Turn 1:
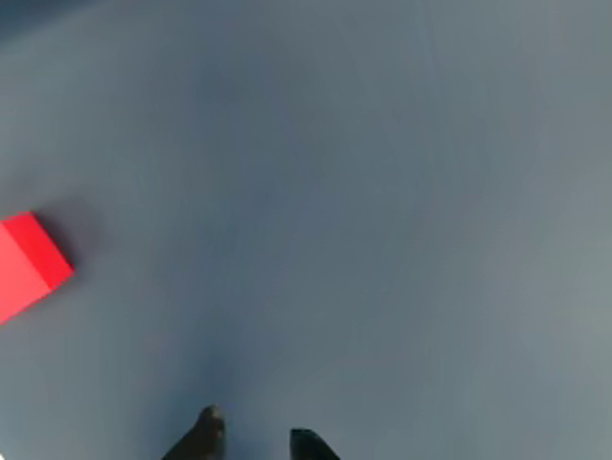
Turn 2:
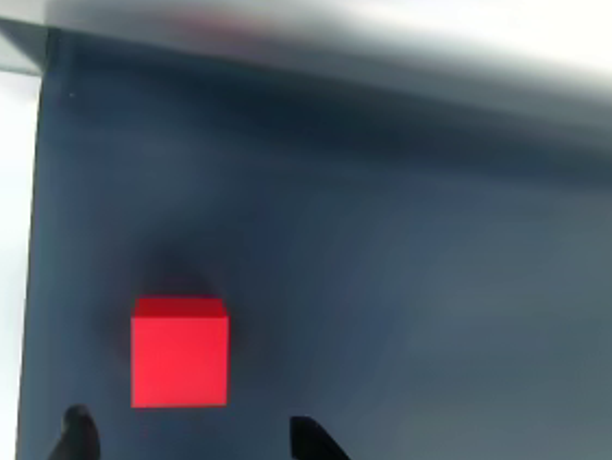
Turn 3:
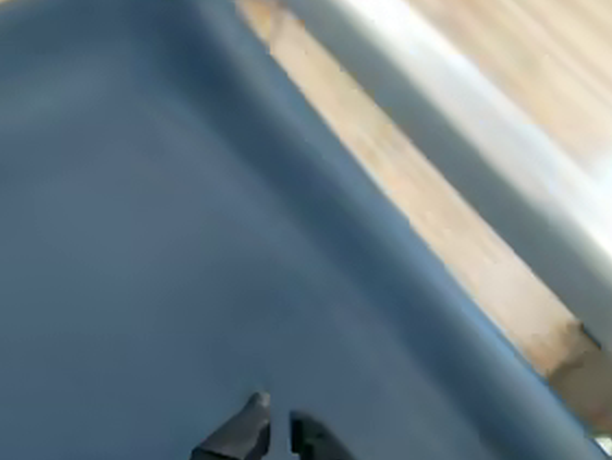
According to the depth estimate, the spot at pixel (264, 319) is 238 millimeters from the camera.
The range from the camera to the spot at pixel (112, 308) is 218 millimeters.
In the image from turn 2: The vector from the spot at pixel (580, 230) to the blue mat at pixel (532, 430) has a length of 84 millimeters.
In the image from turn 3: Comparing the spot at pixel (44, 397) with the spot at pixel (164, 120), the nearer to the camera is the spot at pixel (44, 397).
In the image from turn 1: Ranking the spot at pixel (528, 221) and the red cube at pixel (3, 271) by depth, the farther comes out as the spot at pixel (528, 221).
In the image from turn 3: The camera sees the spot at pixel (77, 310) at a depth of 213 millimeters.
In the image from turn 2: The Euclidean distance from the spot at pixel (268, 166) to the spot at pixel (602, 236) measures 135 millimeters.
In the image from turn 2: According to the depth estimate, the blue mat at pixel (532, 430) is 226 millimeters from the camera.
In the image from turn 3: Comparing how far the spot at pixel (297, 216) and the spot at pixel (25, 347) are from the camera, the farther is the spot at pixel (297, 216).
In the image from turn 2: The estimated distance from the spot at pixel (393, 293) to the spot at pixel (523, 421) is 83 millimeters.
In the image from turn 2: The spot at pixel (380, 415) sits 208 millimeters from the camera.
